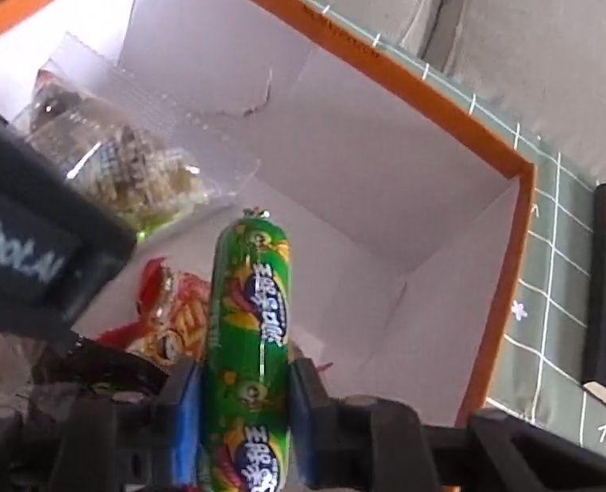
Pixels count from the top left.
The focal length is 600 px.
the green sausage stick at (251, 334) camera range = 13.7 centimetres
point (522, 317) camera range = 37.6 centimetres
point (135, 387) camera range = 20.2 centimetres
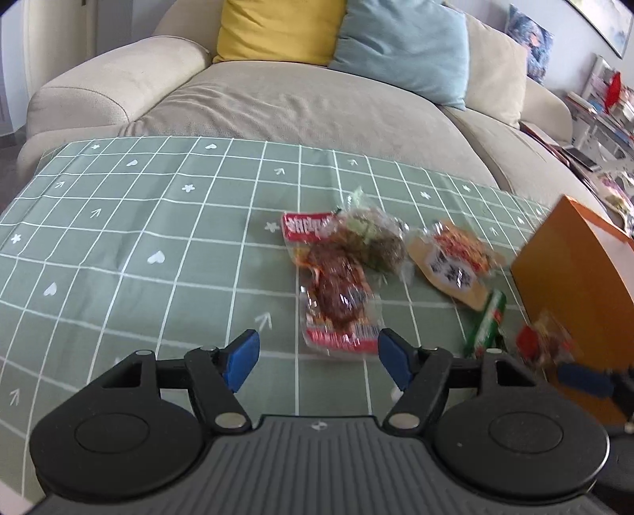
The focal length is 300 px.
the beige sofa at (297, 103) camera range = 48.7 centimetres
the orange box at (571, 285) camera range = 20.2 centimetres
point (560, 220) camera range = 22.4 centimetres
